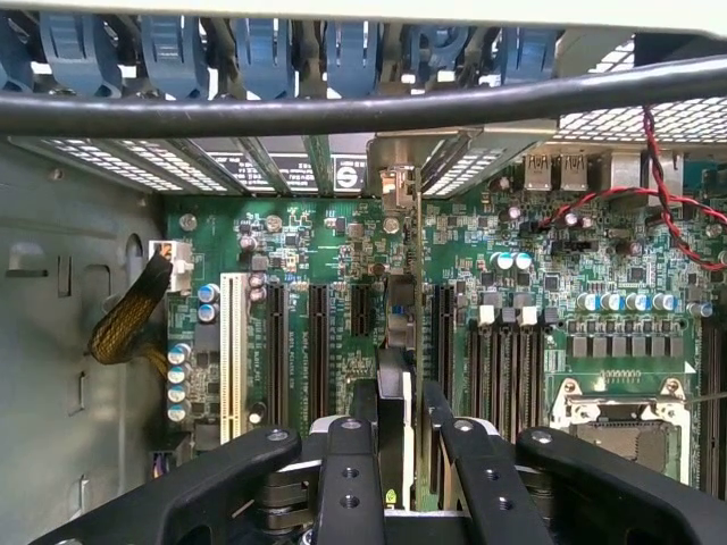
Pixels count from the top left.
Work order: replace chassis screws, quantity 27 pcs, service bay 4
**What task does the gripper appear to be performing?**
The gripper appears to be inserting or removing an expansion card in a computer.

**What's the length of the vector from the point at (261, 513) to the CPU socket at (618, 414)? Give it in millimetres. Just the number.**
204

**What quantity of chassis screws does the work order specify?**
The work order specifies 27 pcs of chassis screws.

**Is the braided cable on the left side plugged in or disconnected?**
Plugged in

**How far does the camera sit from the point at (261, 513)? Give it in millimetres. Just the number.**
96

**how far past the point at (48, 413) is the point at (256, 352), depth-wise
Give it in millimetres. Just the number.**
75

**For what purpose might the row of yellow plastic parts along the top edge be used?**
The row of plastic parts along the top edge is blue, not yellow.

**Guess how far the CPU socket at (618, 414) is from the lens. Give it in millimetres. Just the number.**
229

